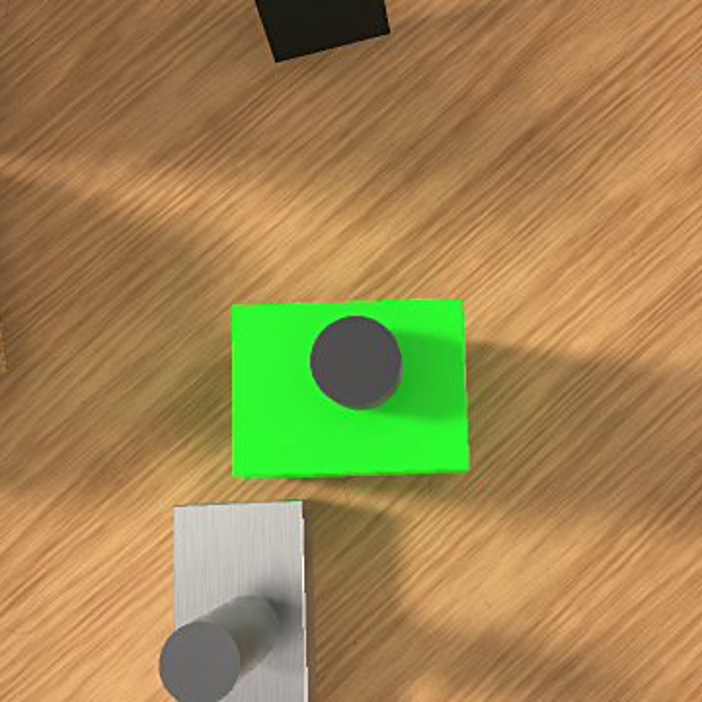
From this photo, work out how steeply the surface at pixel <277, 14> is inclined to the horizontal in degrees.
66

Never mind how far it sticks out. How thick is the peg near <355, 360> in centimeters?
2.3

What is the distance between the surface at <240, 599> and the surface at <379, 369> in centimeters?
9.3

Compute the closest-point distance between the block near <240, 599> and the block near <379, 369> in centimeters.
0.7

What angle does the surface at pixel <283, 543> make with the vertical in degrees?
90

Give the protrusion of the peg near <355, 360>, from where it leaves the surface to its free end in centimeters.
1.4

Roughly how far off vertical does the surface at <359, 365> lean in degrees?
90

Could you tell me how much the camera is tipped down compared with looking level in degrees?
80

